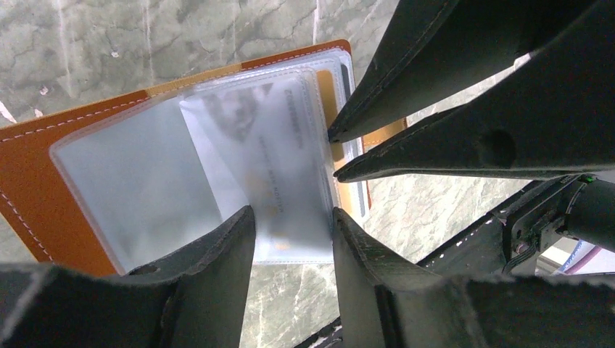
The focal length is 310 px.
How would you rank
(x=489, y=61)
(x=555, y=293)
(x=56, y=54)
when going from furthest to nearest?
(x=56, y=54) → (x=489, y=61) → (x=555, y=293)

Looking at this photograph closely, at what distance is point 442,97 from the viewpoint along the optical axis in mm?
116

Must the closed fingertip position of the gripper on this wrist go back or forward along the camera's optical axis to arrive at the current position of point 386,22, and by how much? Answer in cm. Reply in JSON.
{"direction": "forward", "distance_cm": 2.4}

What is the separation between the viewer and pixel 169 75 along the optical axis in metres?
0.134

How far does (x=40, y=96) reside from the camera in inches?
4.62

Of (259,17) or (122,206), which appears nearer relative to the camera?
(122,206)

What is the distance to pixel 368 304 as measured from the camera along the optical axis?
0.211ft

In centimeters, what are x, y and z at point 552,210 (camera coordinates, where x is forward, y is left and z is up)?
(30.5, -24.2, -3.4)

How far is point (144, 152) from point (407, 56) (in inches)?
3.76

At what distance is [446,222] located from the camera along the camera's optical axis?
0.253 metres

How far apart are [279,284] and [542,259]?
32.7 cm

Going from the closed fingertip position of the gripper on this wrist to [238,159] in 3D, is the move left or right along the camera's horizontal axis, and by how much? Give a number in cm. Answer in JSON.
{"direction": "left", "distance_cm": 2.4}

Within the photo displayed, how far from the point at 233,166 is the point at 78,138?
58mm

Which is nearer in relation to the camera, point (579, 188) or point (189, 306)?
point (189, 306)

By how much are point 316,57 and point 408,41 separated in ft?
0.239

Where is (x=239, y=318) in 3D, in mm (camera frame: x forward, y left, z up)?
(114, 25, -52)

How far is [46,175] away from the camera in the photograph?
93 millimetres

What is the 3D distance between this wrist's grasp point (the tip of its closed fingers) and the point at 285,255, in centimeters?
2.2

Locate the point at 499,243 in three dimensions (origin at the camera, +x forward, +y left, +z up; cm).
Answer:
(29.7, -18.4, -6.5)

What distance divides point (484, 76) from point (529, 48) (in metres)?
0.015

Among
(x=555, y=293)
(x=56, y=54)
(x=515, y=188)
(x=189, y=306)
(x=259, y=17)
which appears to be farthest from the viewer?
(x=515, y=188)

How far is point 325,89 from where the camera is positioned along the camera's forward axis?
5.38 inches

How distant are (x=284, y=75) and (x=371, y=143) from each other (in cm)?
7.7

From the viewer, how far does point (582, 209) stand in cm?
29.8

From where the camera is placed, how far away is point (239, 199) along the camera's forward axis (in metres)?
0.145

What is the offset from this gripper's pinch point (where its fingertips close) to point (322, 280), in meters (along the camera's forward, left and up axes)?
(0.062, -0.017, -0.053)

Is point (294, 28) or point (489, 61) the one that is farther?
point (294, 28)
